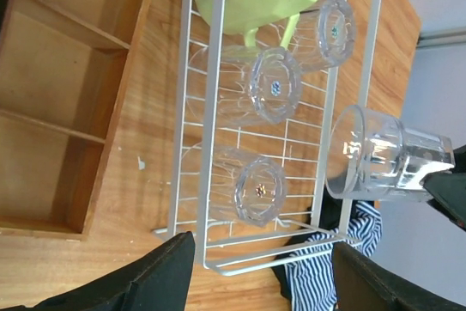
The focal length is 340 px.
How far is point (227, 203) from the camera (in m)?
0.305
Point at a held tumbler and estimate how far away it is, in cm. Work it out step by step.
Pixel: (387, 153)
Endpoints: (329, 150), (454, 159)
Size in the image = √((454 - 329)² + (159 - 150)²) = 125 px
Actual size ≈ 10.6 cm
Distance = focal length · actual size / size in the image = 340 · 10.6 / 125 = 28.8 cm
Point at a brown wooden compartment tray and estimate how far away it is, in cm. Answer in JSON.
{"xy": [53, 107], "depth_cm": 29.0}
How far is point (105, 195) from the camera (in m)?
0.341
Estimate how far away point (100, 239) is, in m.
0.345
